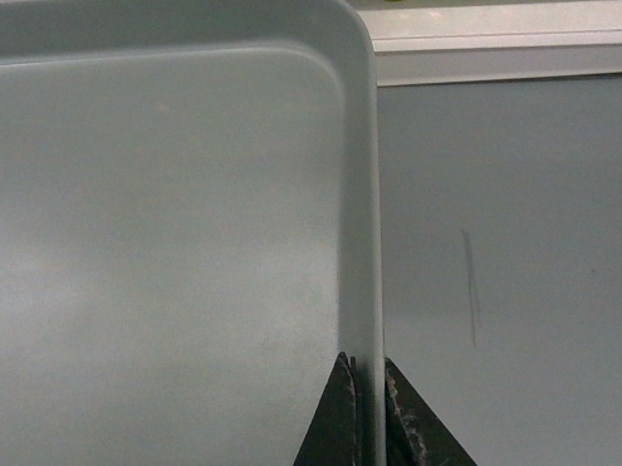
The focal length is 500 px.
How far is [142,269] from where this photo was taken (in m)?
0.12

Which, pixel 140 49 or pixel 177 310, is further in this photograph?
pixel 140 49

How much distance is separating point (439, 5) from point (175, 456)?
4.964 feet

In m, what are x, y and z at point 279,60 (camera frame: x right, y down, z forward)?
(-0.009, -0.048, 0.142)

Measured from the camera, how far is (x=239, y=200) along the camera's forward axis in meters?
0.12

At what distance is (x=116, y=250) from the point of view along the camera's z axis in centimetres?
11.9

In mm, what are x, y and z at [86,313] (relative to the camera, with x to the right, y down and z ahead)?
(-51, 18, 114)

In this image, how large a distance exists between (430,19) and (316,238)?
1411 mm

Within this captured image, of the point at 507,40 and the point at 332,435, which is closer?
the point at 332,435

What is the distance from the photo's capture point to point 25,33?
0.491 feet

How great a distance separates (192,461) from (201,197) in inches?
2.32

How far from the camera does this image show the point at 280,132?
0.13 meters

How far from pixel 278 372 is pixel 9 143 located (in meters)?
0.10

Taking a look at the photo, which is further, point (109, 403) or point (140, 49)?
point (140, 49)

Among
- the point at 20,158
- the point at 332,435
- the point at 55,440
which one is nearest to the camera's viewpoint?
the point at 332,435

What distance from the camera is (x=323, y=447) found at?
0.235 ft

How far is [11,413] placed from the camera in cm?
10.5

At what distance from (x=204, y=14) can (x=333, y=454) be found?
0.13 m

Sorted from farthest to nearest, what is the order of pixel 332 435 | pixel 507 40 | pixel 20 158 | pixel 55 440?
pixel 507 40 > pixel 20 158 > pixel 55 440 > pixel 332 435

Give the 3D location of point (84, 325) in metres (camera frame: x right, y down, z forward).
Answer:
(-0.051, 0.021, 0.113)

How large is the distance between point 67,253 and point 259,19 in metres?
0.08

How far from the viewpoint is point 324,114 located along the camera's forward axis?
0.435 feet

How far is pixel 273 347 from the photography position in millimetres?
104
